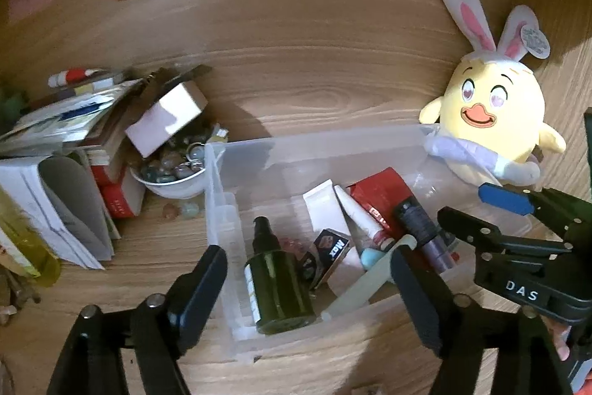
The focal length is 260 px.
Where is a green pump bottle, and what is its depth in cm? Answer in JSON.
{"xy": [278, 287], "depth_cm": 15.6}
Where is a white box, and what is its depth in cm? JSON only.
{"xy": [166, 117], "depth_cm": 19.4}
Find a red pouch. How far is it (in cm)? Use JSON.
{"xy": [376, 187], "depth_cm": 24.9}
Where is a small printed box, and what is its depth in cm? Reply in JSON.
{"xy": [328, 252], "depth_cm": 19.7}
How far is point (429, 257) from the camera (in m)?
0.200
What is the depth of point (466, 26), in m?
0.241
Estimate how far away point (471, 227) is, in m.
0.147
